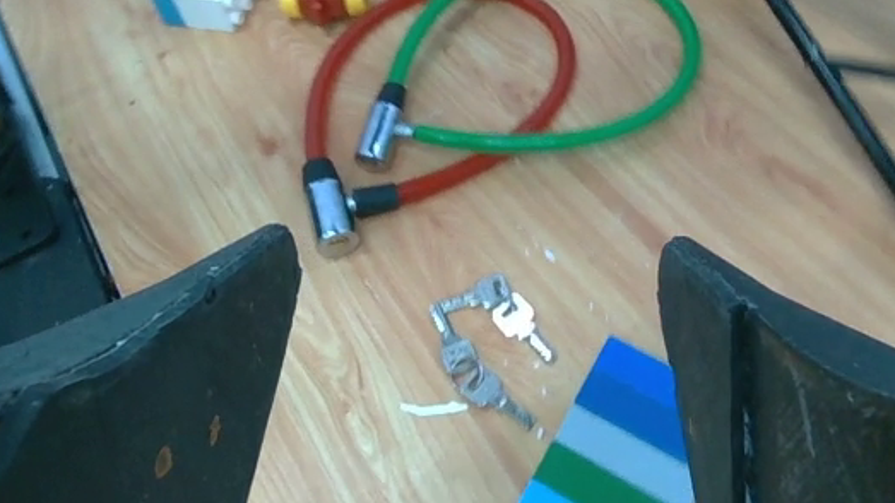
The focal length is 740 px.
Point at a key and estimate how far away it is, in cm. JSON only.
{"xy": [514, 315], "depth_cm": 39.6}
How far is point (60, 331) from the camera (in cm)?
9.3
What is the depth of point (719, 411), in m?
0.104
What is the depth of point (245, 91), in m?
0.509
